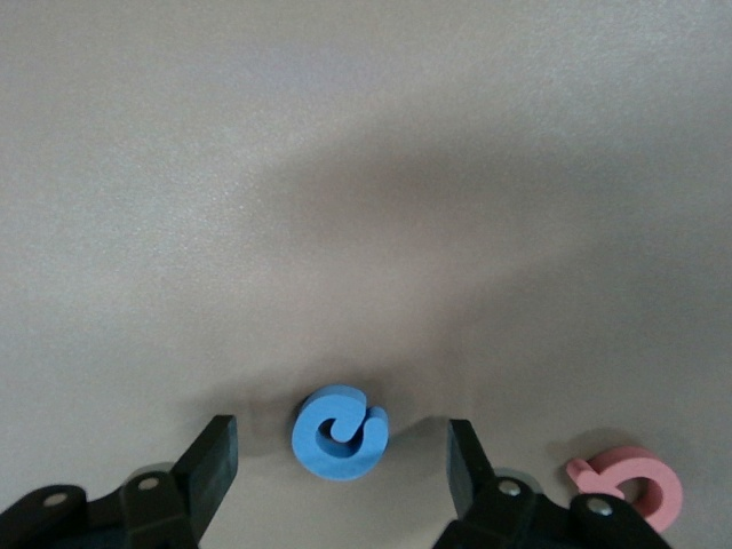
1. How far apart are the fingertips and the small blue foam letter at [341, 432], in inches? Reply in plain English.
Measured at the fingertips, my distance to the small blue foam letter at [341, 432] is 0.7 inches.
